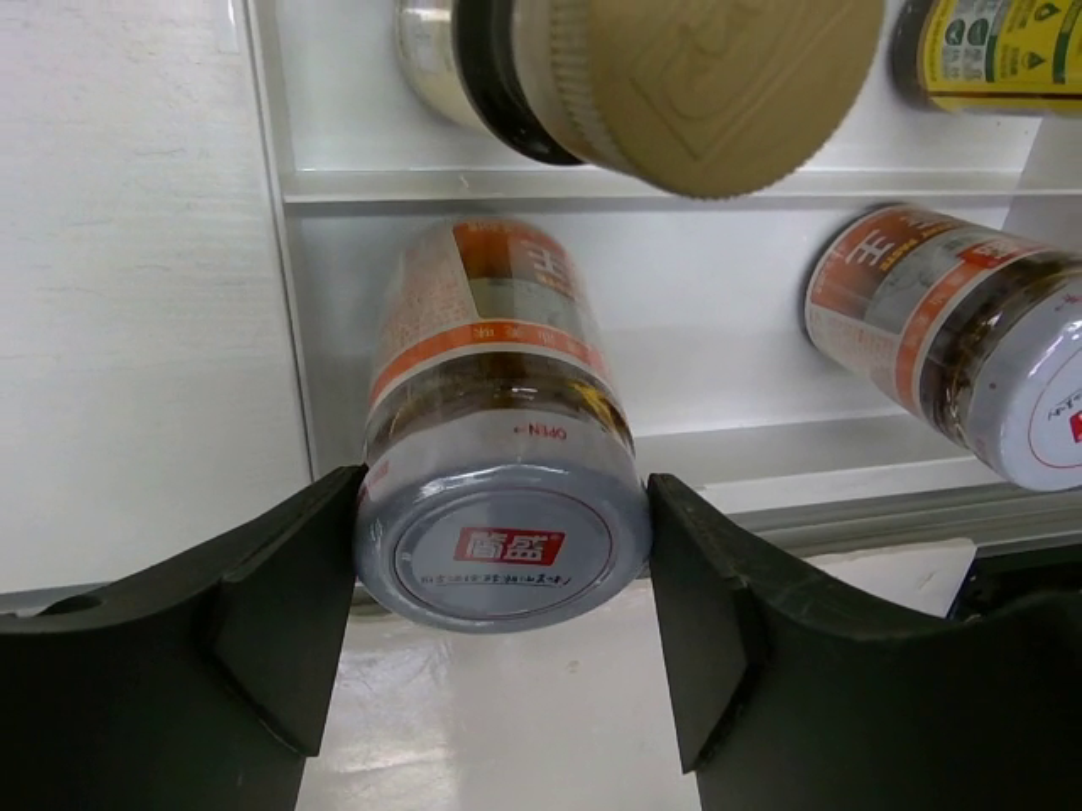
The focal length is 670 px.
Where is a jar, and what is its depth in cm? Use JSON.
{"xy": [499, 423], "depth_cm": 12.2}
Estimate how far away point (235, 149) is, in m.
0.191
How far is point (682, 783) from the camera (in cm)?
38.4
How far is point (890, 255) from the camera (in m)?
0.212
